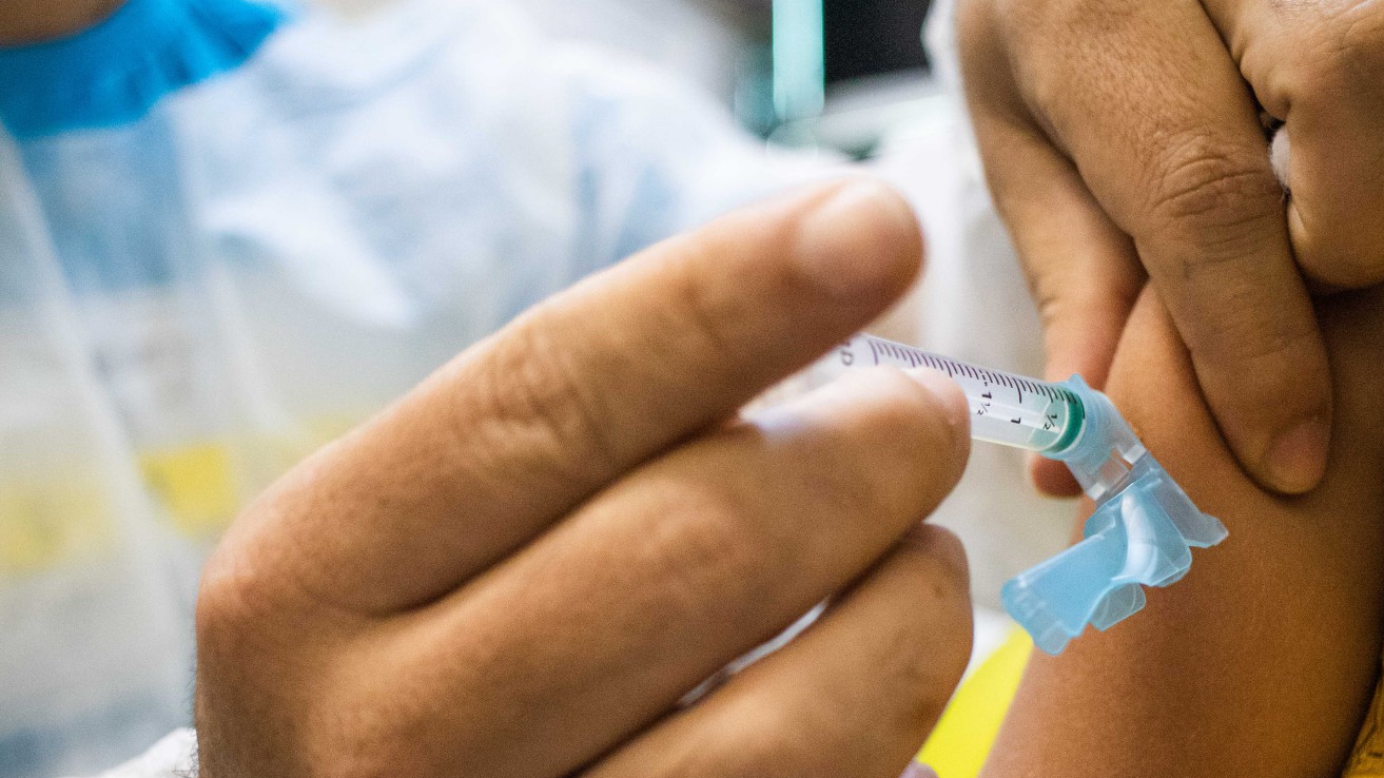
Range to the spot at (439, 446)?
Answer: 16.2 centimeters, roughly.
What's the range from the camera to the syringe barrel at (987, 394)?
Answer: Looks like 18.9 centimeters.
Work out whether the spot at (1064, 259) or the syringe at (1097, 462) is the more distant one.
Answer: The spot at (1064, 259), by depth.
Compute the depth of the spot at (1305, 28) in camera coordinates.
Answer: About 19.2 centimeters.
Depth estimate for the spot at (1233, 166), please.
Answer: Somewhere near 20.6 centimeters.
How far off is the syringe at (1097, 462) from the syringe barrel at (987, 394)?
Answer: I'd say 2.2 centimeters.
